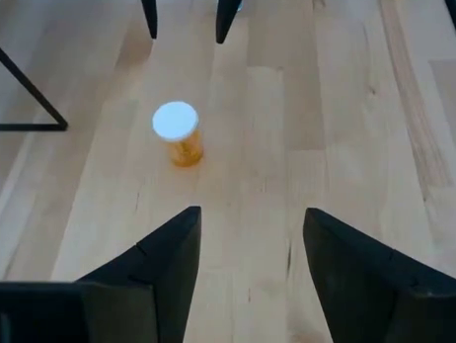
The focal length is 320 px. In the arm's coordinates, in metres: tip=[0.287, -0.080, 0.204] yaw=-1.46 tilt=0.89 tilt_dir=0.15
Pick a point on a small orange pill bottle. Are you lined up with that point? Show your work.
Small orange pill bottle: at (175, 120)
Going straight down, the gripper lands at: (251, 309)
Error right in the picture: about -0.069 m
Error up in the picture: about 0.167 m
Picture right, in the arm's axes = (cos(yaw), sin(yaw)) = (cos(-1.46), sin(-1.46)) = (0.111, -0.994)
Picture up, in the arm's axes = (-sin(yaw), cos(yaw)) = (0.994, 0.111)
Move = error right * picture right + error up * picture up = -0.069 * (0.111, -0.994) + 0.167 * (0.994, 0.111) = (0.158, 0.087) m
Target = tip + move = (0.287, -0.080) + (0.158, 0.087) = (0.445, 0.007) m
Length of the move = sqrt(0.158^2 + 0.087^2) = 0.180 m
Lined up (within 0.02 m)? 0.180 >= 0.02, so no
